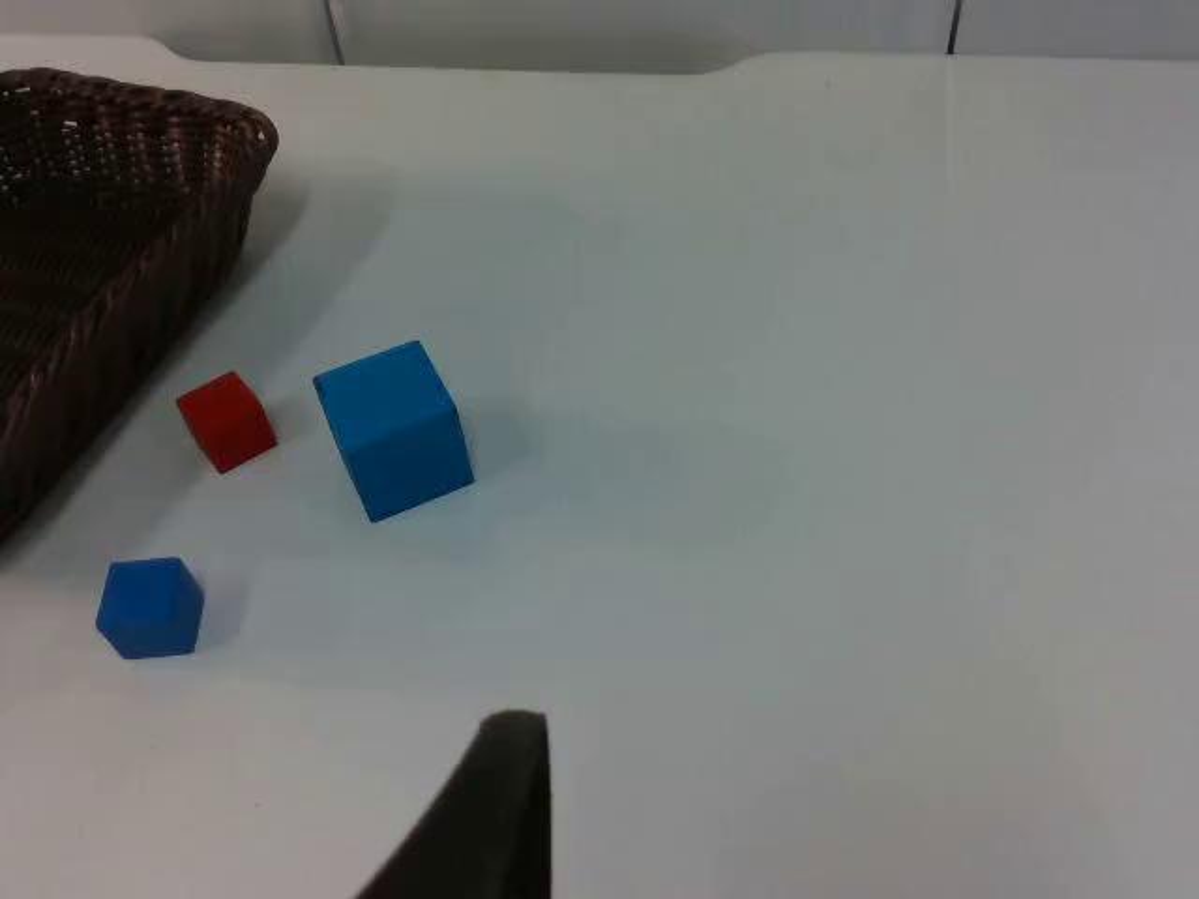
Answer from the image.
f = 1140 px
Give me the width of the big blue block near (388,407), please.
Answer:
Approximately 50 mm.
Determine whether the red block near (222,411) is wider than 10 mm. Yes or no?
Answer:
Yes.
